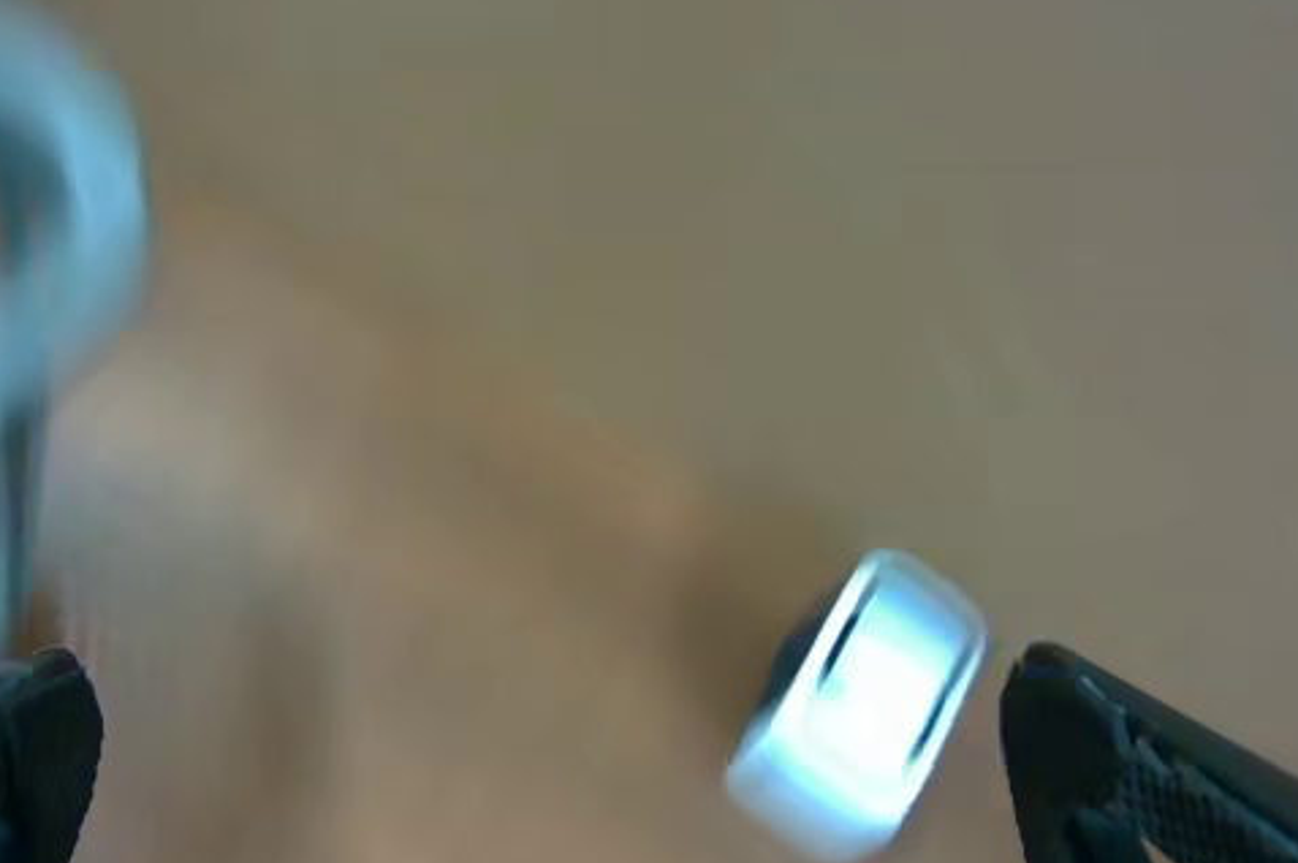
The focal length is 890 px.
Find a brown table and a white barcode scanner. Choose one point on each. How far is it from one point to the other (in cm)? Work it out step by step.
Brown table: at (775, 221), depth ≈ 46.4 cm
White barcode scanner: at (856, 706), depth ≈ 49.5 cm
Gap in the image plane ≈ 27.3 cm
Depth gap = 49.5 - 46.4 = 3.1 cm
Total distance = √(gap in the image plane² + depth gap²) = √(27.3² + 3.1²) = 27.5 cm
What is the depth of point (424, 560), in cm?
53.7
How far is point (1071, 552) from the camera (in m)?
0.526
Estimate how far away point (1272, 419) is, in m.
0.423
